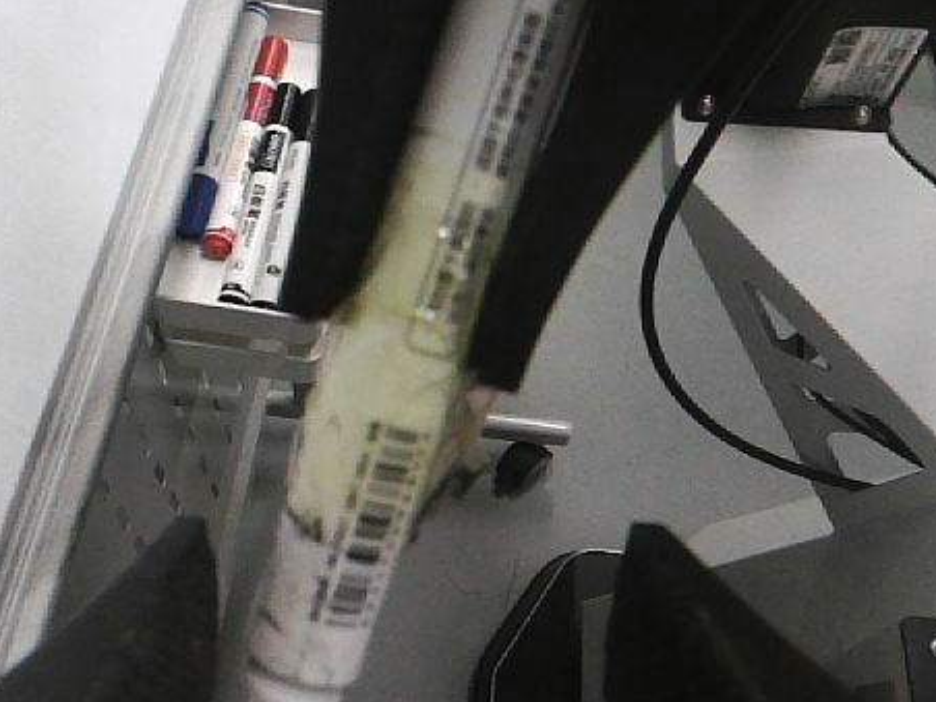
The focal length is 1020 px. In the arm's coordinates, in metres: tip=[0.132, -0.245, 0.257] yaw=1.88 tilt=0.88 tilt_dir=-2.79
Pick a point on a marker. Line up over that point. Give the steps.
Marker: at (375, 466)
Spot straight below the gripper: (416, 592)
Error right in the image ≈ -0.004 m
Error up in the image ≈ 0.007 m
Image right, in the arm's axes = (cos(yaw), sin(yaw)) = (cos(1.88), sin(1.88)) = (-0.304, 0.953)
Image up, in the arm's axes = (-sin(yaw), cos(yaw)) = (-0.953, -0.304)
Move = error right · image right + error up · image up = -0.004 · (-0.304, 0.953) + 0.007 · (-0.953, -0.304) = (-0.005, -0.006) m
Goal = tip + move = (0.132, -0.245) + (-0.005, -0.006) = (0.127, -0.251) m
Length of the move = √((-0.005)² + (-0.006)²) = 0.008 m
Lined up to begin with (within 0.02 m)? 0.008 < 0.02, so yes
